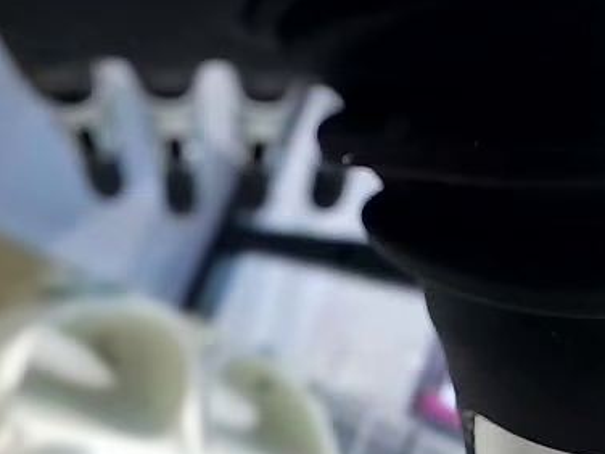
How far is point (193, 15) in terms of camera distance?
0.081 metres

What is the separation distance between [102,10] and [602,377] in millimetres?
94

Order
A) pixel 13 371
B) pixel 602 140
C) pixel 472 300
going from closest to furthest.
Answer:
pixel 602 140 → pixel 472 300 → pixel 13 371

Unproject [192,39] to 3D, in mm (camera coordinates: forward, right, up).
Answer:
(87, -18, 31)

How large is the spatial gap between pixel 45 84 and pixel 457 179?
8.5cm

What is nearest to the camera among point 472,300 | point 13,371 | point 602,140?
point 602,140

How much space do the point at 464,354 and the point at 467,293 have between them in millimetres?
21

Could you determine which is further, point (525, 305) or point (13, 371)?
point (13, 371)

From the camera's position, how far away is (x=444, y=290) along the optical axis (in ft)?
0.257

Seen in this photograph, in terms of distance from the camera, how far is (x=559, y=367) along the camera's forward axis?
8.0 cm

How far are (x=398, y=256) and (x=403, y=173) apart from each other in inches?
0.52

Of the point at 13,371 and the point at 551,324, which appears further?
the point at 13,371

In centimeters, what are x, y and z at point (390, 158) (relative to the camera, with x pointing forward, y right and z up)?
(6.9, 1.1, 0.9)

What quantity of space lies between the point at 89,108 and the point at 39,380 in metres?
0.096

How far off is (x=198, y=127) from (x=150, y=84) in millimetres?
38

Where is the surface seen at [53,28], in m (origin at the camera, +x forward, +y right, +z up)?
(0.086, -0.042, 0.033)

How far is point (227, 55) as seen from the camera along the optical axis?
0.092 m

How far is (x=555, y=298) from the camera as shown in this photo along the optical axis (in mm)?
66

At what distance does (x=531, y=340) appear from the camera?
8.0cm

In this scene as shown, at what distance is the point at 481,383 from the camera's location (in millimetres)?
89

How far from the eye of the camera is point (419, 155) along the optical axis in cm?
6.6

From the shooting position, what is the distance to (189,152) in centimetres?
15.1
